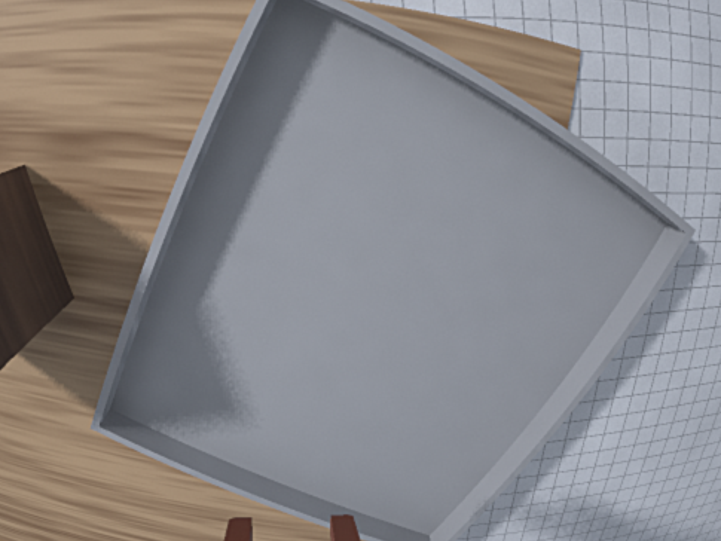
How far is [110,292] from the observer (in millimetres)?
169

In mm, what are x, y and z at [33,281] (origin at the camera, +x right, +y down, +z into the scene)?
(-106, 3, 146)

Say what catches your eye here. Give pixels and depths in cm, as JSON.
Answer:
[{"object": "tray", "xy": [376, 280], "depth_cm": 16.9}]

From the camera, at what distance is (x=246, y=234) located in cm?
16.1

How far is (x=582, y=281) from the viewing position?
6.78 inches

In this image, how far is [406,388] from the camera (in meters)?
0.184

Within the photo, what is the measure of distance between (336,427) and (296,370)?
2.9cm

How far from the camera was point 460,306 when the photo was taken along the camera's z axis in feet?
0.569

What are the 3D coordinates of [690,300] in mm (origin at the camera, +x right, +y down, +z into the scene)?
(133, 11, 182)

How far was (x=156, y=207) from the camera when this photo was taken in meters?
0.160

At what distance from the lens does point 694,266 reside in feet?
0.580

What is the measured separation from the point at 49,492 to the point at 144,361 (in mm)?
107

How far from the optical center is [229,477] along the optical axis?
187mm
